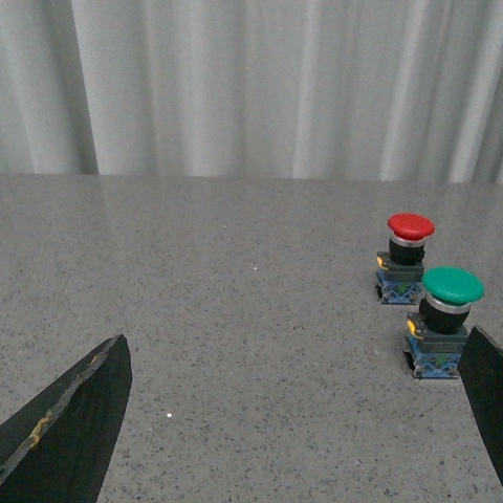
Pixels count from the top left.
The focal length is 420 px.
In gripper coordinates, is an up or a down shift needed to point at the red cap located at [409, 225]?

Down.

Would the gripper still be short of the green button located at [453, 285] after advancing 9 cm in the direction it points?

Yes.

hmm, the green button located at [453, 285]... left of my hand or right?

Right.

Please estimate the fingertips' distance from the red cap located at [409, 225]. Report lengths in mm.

About 276 mm.

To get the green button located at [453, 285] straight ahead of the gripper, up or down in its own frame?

Down.

